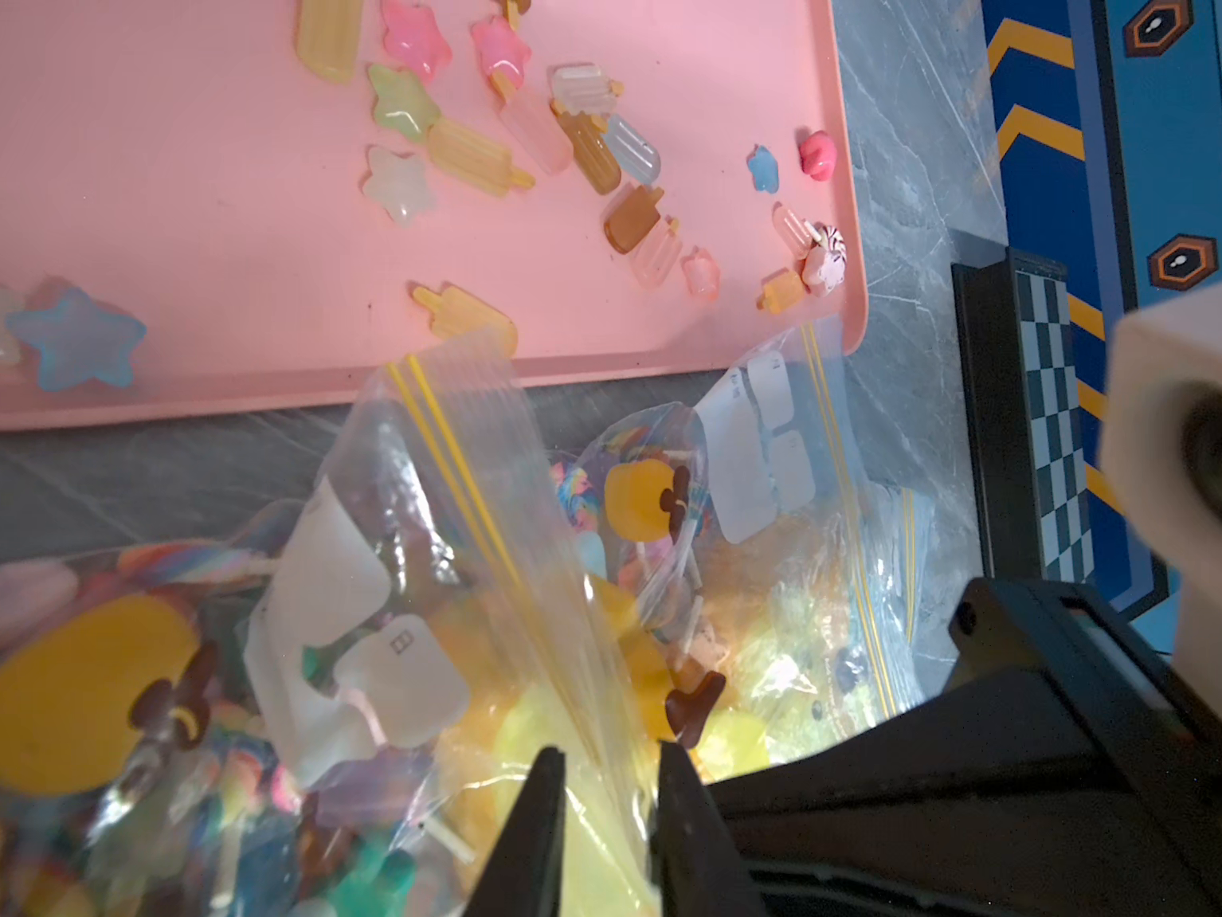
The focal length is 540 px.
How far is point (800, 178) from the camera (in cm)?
29.5
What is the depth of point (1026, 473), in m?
0.405
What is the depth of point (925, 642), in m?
0.367
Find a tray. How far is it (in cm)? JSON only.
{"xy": [115, 166], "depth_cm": 12.4}
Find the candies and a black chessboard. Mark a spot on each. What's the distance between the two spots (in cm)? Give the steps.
Candies: at (75, 695), depth ~ 8.4 cm
Black chessboard: at (1051, 415), depth ~ 43.9 cm
Offset in the image plane ~ 44.8 cm
Depth offset = 43.9 - 8.4 = 35.5 cm
Distance = sqrt(offset in the image plane**2 + depth offset**2) = sqrt(44.8**2 + 35.5**2) = 57.2 cm
